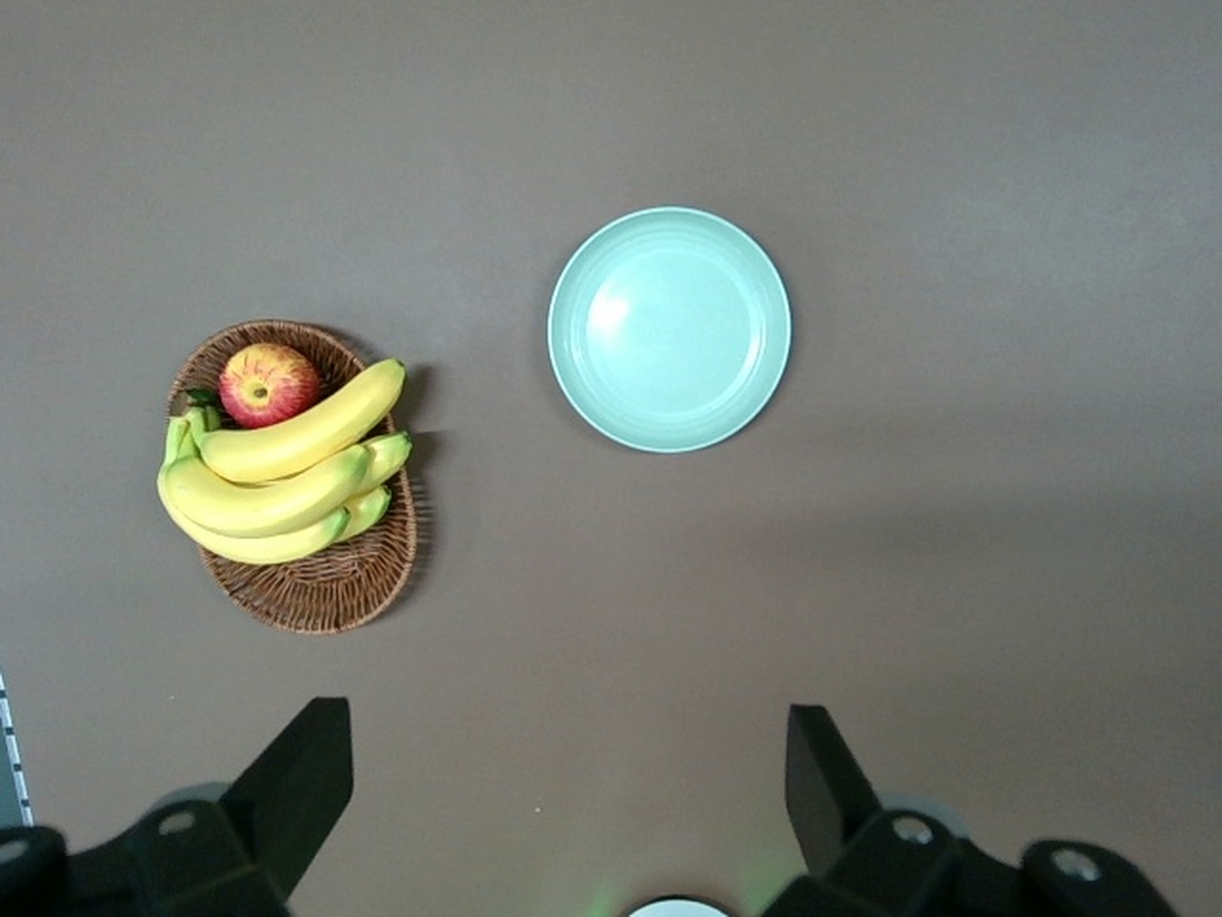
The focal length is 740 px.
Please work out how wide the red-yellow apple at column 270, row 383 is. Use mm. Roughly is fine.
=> ~74 millimetres
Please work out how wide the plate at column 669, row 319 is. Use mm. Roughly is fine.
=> ~198 millimetres
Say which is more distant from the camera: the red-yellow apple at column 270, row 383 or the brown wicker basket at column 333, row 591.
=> The brown wicker basket
